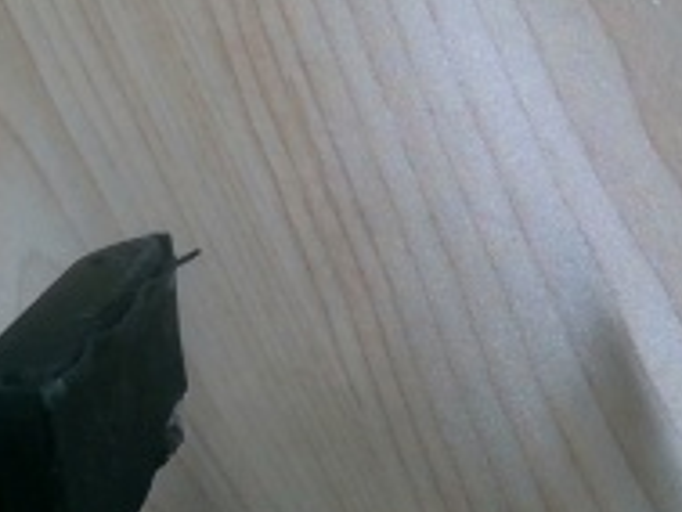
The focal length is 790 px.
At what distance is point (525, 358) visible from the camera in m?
0.13

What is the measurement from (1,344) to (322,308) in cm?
7.1

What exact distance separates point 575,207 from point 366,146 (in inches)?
1.55

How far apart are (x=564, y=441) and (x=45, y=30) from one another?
124mm

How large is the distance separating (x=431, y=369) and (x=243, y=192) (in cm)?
4.7

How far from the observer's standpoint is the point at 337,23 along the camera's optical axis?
15.0 centimetres

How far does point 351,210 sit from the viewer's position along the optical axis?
142 millimetres

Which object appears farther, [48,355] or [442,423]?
[442,423]

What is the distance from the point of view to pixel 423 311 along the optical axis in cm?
13.7

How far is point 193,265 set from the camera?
0.14 metres

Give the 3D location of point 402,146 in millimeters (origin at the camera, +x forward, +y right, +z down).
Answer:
(143, 11, -20)

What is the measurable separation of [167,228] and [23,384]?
80mm

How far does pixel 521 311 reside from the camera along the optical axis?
0.444 ft

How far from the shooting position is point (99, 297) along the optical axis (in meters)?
0.08

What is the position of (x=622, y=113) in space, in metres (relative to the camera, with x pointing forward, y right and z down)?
(0.140, 0.052, -0.026)

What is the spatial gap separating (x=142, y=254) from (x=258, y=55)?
0.07m

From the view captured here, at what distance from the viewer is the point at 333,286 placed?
0.458 feet

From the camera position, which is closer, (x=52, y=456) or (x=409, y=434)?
(x=52, y=456)

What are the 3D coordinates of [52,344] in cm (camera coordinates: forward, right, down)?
(7.2, -2.6, 0.8)

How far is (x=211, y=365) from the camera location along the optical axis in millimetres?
139
